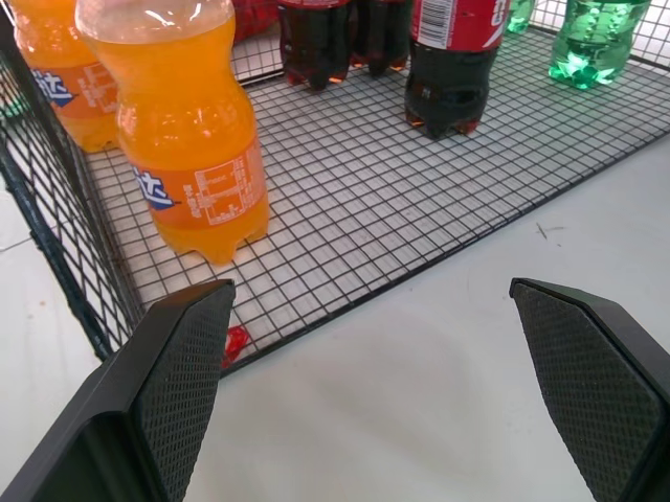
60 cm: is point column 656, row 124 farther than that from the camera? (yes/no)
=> no
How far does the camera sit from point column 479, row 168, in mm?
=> The depth is 282 mm.
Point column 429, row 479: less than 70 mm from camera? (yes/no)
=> no
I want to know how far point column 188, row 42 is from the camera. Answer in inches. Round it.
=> Estimated at 6 in.
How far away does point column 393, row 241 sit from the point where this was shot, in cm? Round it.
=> Depth: 24 cm.
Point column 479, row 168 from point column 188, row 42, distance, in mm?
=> 203 mm
